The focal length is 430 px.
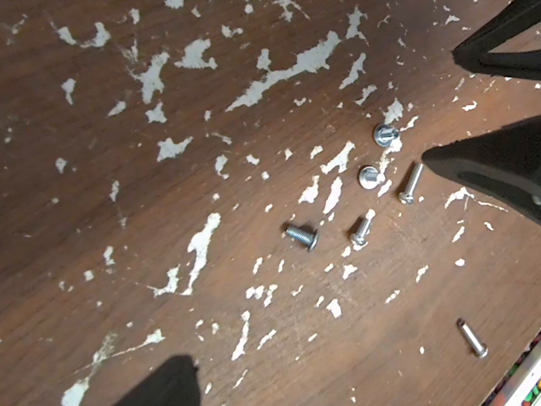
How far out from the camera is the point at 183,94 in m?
0.21

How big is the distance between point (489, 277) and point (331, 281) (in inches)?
4.24

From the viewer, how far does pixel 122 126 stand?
0.21 metres

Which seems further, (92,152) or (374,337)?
(374,337)

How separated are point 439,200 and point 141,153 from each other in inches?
6.19

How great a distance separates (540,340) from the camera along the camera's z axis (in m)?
0.28

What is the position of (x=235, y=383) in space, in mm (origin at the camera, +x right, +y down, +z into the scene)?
(-12, 75, 225)

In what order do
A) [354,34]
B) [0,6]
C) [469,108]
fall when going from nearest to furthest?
[0,6] < [354,34] < [469,108]

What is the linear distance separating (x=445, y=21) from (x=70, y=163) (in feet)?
0.67

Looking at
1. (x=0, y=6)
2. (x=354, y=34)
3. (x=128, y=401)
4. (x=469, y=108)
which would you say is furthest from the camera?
(x=469, y=108)

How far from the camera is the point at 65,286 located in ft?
0.68

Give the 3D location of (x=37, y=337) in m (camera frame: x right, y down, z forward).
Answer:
(-0.083, 0.045, 0.207)

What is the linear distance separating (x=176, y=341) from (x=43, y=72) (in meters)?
0.12

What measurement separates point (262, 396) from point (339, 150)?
11.6cm

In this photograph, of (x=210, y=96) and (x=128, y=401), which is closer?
(x=128, y=401)

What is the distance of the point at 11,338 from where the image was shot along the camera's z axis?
8.09 inches

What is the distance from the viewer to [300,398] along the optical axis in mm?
233

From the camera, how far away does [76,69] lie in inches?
7.94

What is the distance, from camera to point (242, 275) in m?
0.22

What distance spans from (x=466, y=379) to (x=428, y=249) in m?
0.08

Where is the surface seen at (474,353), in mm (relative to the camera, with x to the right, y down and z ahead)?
(125, 87, 256)

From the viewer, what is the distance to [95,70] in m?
0.20

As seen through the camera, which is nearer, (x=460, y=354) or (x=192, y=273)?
(x=192, y=273)
